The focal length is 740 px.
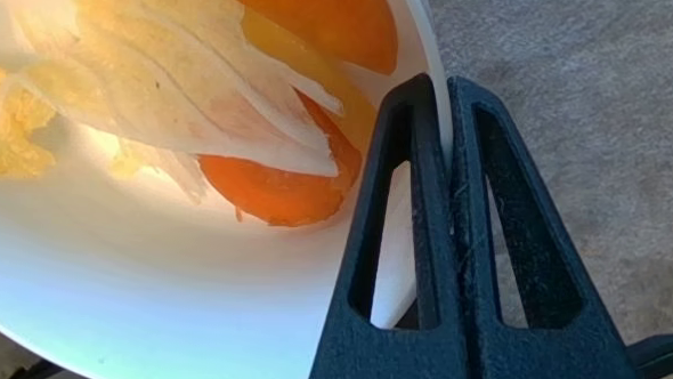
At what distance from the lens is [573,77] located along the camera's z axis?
75.4 cm

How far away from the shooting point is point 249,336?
15.8 cm

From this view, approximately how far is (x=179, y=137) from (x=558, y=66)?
665 millimetres

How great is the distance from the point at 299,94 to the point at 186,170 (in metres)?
0.038

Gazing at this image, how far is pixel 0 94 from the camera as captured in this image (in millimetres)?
159

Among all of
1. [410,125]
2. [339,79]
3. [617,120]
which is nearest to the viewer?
[410,125]

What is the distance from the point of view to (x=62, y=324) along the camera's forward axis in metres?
0.159

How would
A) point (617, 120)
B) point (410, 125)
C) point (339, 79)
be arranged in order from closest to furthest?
point (410, 125) < point (339, 79) < point (617, 120)

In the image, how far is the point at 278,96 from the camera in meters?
0.148

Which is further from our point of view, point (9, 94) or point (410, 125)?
point (9, 94)

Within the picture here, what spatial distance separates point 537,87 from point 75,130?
657mm

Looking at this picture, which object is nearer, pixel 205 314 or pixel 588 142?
pixel 205 314

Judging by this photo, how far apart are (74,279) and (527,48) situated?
0.658 meters

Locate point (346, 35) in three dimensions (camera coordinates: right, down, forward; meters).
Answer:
(0.002, -0.031, 0.144)

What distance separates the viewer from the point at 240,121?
15.0 cm

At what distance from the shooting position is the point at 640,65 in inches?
29.18

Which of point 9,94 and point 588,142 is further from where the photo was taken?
point 588,142

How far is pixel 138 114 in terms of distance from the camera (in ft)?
0.503

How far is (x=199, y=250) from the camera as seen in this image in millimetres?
175

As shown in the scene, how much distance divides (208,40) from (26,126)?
4.6 centimetres

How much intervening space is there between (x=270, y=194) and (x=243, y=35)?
0.036 metres

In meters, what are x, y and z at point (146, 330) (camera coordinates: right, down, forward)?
(-0.040, 0.030, 0.161)

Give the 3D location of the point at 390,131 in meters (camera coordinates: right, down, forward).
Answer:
(0.009, -0.009, 0.118)
